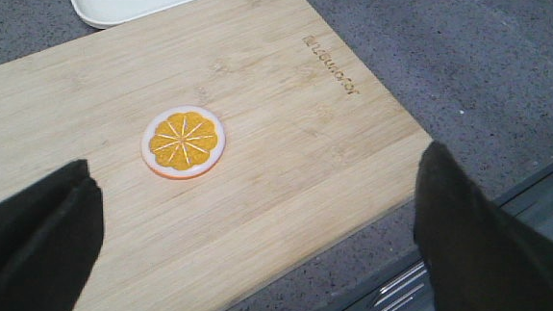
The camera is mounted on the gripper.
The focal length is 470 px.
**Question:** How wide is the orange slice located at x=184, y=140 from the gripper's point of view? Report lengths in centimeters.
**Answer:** 5.6 cm

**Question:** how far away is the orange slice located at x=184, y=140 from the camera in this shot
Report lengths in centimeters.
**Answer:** 32.6 cm

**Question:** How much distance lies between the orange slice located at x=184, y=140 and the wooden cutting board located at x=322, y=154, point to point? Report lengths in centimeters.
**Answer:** 9.6 cm

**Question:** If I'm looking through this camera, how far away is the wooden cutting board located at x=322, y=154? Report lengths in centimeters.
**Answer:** 32.7 cm

